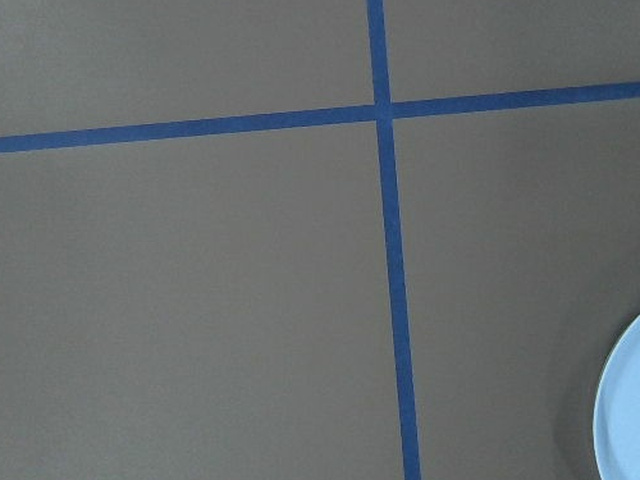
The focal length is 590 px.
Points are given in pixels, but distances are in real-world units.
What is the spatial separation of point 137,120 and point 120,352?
0.146 metres

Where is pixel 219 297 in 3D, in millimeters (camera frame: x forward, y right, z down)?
(370, -63, 36)

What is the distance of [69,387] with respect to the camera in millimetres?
373

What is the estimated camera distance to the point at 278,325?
0.369 m

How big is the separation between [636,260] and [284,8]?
0.264 metres

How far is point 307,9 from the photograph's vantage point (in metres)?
0.367

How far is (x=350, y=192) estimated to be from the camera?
367 mm

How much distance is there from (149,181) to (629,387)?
317 millimetres

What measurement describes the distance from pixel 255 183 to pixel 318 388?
13.3 cm

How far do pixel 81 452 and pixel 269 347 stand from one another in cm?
13.7

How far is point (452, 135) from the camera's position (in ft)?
1.197

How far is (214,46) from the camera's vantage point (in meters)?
0.369

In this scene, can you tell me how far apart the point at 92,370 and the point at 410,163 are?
0.777 ft

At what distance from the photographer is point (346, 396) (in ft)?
1.206

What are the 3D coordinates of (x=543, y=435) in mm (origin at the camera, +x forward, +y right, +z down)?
(364, 136, 119)

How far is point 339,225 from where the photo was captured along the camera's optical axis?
14.46 inches

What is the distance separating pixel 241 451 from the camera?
0.370m

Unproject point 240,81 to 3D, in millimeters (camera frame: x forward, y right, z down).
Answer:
(369, -50, -99)
